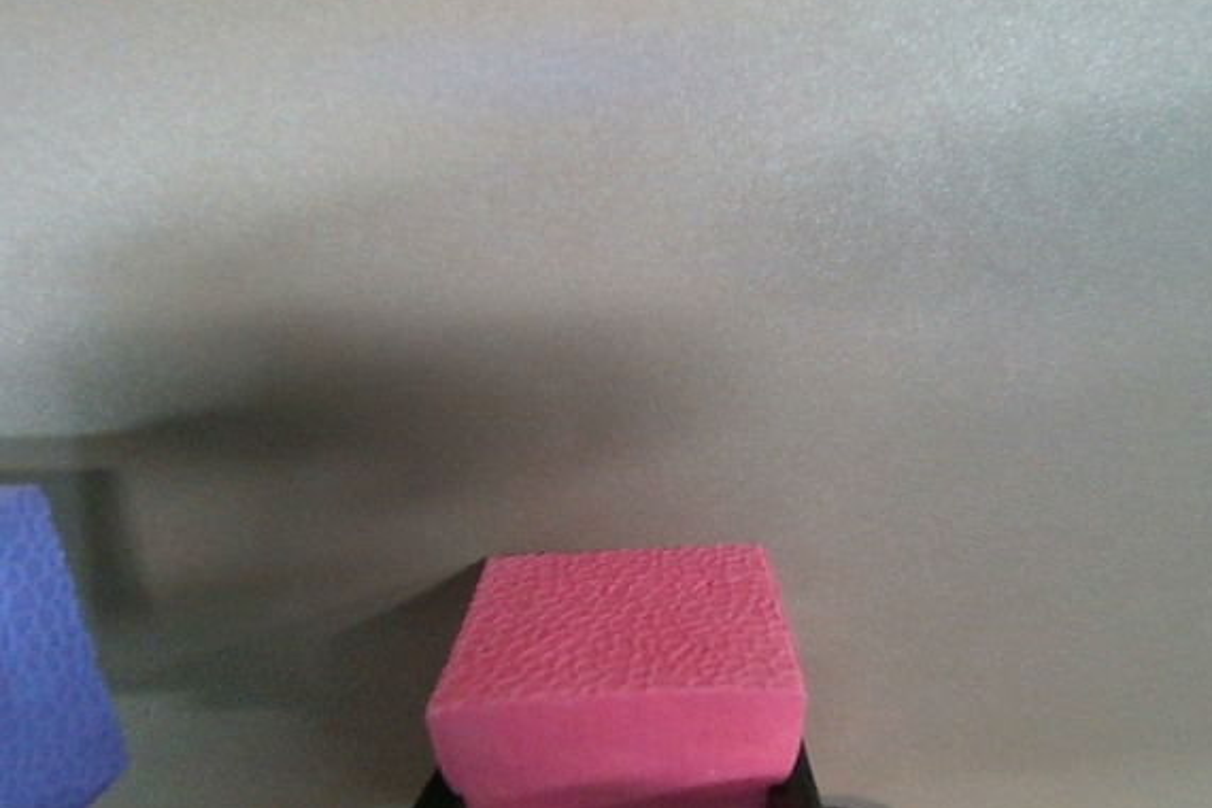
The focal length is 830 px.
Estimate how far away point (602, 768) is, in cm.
12.2
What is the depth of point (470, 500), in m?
0.178
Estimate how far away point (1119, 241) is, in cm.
16.7
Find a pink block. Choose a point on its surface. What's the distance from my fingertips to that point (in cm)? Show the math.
Where the fingertips would meet: at (631, 749), depth ≈ 16.4 cm
Pink block: at (617, 713), depth ≈ 12.0 cm
Forward = object depth - fingertip depth = 12.0 - 16.4 = -4.4 cm
Right of the fingertips ≈ 0.1 cm
Down from the fingertips ≈ -2.1 cm
Total distance = √(forward² + right² + down²) = √((-4.4)² + 0.1² + (-2.1)²) = 4.9 cm
